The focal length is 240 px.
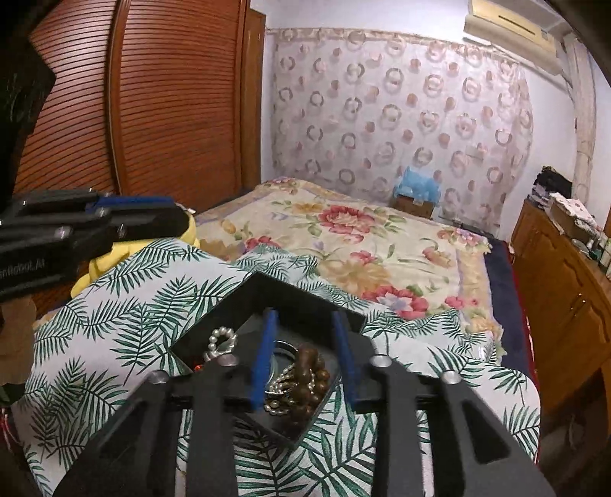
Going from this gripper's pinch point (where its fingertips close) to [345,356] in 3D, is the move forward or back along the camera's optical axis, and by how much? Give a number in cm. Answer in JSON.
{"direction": "back", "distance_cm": 4.6}

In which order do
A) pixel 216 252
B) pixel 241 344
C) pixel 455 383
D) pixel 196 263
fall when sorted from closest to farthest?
pixel 455 383
pixel 241 344
pixel 196 263
pixel 216 252

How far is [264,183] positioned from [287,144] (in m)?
0.912

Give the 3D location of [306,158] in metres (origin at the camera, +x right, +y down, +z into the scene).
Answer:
(0.019, -0.911, 2.038)

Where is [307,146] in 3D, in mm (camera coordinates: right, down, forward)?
(29, -1006, 1974)

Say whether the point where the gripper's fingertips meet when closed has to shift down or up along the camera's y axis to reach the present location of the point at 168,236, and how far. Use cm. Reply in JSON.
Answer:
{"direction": "up", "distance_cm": 4.8}

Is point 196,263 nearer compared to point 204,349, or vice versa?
point 204,349

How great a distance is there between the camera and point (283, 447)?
150 millimetres

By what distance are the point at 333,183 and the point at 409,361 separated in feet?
6.595

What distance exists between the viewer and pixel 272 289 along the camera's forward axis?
244mm

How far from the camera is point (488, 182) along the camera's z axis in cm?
137.4

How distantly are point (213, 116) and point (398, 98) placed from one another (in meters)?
1.393

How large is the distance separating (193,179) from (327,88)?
1.419 metres

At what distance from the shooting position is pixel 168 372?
19.6 cm

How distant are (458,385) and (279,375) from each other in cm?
17.3

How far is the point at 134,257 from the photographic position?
0.352 meters

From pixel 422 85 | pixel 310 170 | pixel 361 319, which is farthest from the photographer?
pixel 310 170

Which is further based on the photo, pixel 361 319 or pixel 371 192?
pixel 371 192

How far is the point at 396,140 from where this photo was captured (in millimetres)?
1627

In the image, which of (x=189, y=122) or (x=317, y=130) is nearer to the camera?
(x=189, y=122)

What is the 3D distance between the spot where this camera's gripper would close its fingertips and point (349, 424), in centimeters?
12.3

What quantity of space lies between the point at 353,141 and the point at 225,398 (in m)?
2.047

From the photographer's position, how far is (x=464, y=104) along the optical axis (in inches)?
46.98

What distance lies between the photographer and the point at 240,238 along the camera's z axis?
89.2 cm

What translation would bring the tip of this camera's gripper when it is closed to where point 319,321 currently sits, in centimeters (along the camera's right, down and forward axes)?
(1.3, 2.7, 9.9)

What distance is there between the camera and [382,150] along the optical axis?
172.2cm

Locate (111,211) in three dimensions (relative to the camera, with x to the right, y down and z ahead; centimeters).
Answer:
(-8.8, -2.1, 7.8)
